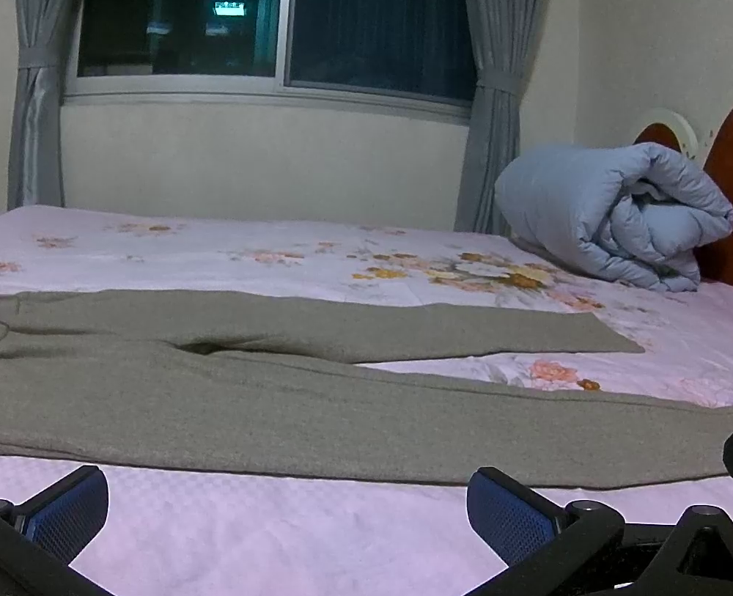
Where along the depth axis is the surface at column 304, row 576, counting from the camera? About 25.4 cm.
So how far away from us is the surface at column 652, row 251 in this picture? About 119.7 cm.
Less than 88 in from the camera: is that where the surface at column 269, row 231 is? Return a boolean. True
